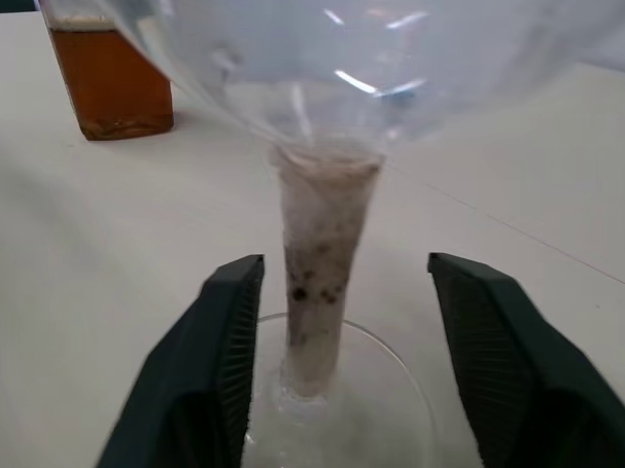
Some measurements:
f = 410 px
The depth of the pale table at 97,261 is 16.2 centimetres.
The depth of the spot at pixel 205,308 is 7.1 centimetres.
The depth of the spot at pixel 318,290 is 7.9 centimetres.
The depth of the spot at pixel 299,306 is 8.3 centimetres.
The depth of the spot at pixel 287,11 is 13.0 centimetres.
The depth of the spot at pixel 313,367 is 9.8 centimetres.
